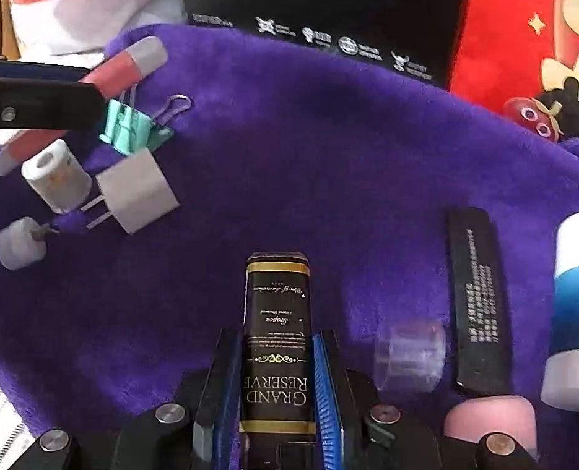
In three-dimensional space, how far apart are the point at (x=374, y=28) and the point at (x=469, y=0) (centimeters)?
Roughly 6.6 centimeters in a straight line.
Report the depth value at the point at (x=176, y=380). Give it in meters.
0.133 meters or so.
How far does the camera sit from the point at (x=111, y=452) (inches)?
That's 2.6 inches.
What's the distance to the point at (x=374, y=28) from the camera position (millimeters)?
About 196 millimeters.
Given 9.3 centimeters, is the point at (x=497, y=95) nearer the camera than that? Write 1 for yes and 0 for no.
0
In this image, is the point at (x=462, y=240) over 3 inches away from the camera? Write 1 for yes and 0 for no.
1
